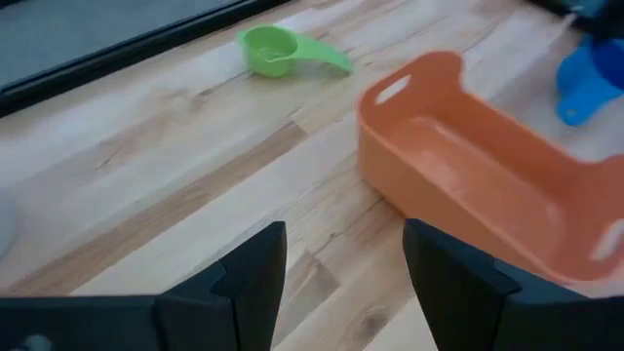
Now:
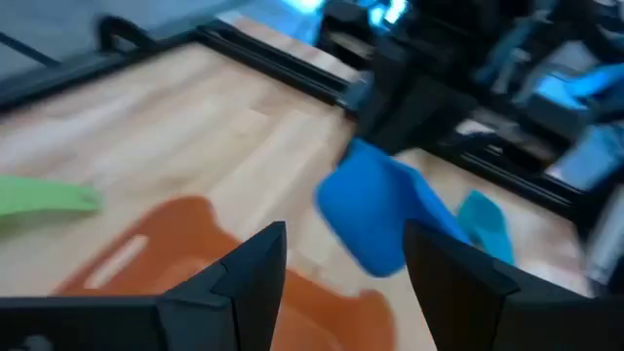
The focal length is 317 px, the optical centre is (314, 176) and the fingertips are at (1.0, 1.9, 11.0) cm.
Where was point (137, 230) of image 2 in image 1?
[407, 69]
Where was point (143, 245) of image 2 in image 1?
[406, 84]
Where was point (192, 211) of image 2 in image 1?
[445, 66]
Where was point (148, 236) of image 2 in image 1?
[411, 78]
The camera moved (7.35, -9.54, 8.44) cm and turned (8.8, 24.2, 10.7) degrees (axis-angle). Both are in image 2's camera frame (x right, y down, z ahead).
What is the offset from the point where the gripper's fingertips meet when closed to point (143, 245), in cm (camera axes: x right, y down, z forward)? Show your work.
In image 1: (406, 84)
Lens distortion: small
Corrected for the turn = (406, 84) rotated by (-8.8, -24.2, -10.7) degrees = (256, 134)
Shift in x = 256 - 143 = 113 px
Pixels from centre = 256 - 314 = -58 px
Depth = (focal length * move right - pixels from centre * move ahead) / shift = (317 * 7.35 - (-58) * 8.44) / 113 = (2329.95 - (-489.52)) / 113 = 2819.47 / 113 = 25.0 cm
Right of the camera = (x - centre x) * depth / focal length = (143 - 314) * 25.0 / 317 = -13.5 cm
Down from the camera = (y - centre y) * depth / focal length = (245 - 176) * 25.0 / 317 = 5.4 cm
From the fingertips = (right, down, depth) - fingertips = (-13.5, 5.4, 25.0) - (1.0, 1.9, 11.0) = (-14.5, 3.5, 14.0) cm
Would closing now pinch that exact spot? no
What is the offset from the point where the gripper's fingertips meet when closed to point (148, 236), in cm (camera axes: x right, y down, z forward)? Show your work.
In image 1: (411, 78)
Lens distortion: small
Corrected for the turn = (411, 78) rotated by (-8.8, -24.2, -10.7) degrees = (259, 129)
Shift in x = 259 - 148 = 111 px
Pixels from centre = 259 - 314 = -55 px
Depth = (focal length * move right - pixels from centre * move ahead) / shift = (317 * 7.35 - (-55) * 8.44) / 111 = (2329.95 - (-464.2)) / 111 = 2794.15 / 111 = 25.2 cm
Right of the camera ~ -13.4 cm
Down from the camera ~ 4.8 cm
From the fingertips = (right, down, depth) - fingertips = (-13.4, 4.8, 25.2) - (1.0, 1.9, 11.0) = (-14.4, 2.9, 14.2) cm
Would closing now pinch that exact spot? no
